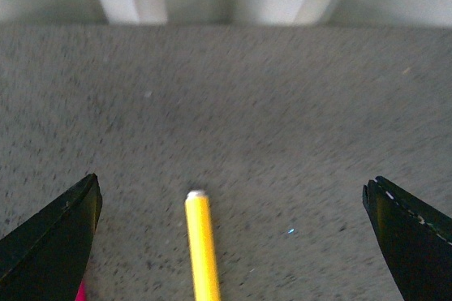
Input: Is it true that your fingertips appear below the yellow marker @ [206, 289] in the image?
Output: No.
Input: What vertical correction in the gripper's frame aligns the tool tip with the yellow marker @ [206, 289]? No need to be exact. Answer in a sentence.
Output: The gripper's vertical error to the yellow marker @ [206, 289], expressed in its own frame, is 5 inches down.
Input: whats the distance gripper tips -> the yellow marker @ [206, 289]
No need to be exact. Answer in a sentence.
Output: The gap from the gripper tips to the yellow marker is around 6 inches.
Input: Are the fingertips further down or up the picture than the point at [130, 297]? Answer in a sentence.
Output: In the picture, the fingertips appear further up.
